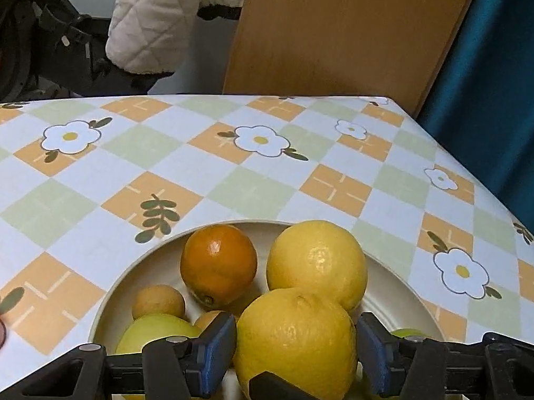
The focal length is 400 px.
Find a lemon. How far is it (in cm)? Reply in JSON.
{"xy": [319, 256], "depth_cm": 20.5}
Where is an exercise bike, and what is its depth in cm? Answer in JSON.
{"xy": [8, 32], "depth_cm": 77.9}
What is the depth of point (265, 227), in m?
0.252
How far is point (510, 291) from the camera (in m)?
0.316
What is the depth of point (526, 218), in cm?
49.8
